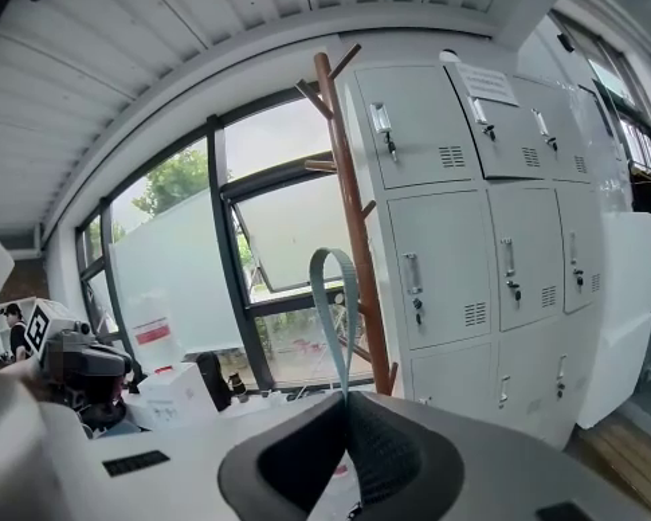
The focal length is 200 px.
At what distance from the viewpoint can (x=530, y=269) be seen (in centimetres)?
44.7

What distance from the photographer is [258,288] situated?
1537 millimetres

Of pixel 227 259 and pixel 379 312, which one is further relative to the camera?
pixel 227 259

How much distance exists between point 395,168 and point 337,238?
36.77 inches

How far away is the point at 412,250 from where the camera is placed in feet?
1.692

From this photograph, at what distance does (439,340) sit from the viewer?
50.2 centimetres

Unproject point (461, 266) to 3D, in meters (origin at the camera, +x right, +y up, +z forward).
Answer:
(0.375, -0.008, 0.493)

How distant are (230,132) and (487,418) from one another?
2441 mm

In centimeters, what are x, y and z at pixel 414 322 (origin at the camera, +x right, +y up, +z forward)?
(24.8, -17.2, 51.4)

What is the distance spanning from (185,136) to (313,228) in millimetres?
1499

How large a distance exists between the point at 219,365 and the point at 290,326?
738mm

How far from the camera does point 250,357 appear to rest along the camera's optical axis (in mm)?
1377

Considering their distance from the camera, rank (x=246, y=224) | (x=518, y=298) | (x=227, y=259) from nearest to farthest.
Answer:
(x=518, y=298) < (x=227, y=259) < (x=246, y=224)

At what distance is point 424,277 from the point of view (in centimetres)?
51.0

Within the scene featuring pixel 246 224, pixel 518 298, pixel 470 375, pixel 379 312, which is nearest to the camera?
pixel 379 312

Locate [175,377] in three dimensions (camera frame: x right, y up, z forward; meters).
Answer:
(-0.886, -0.636, 0.909)

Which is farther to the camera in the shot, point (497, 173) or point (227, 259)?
point (227, 259)

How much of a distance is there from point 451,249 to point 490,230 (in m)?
0.139

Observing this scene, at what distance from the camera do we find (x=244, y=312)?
4.598 ft

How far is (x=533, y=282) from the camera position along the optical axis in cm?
44.6

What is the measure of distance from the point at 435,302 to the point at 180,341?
1.449 meters

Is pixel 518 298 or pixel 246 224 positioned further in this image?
pixel 246 224

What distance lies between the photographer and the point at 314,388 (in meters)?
1.369
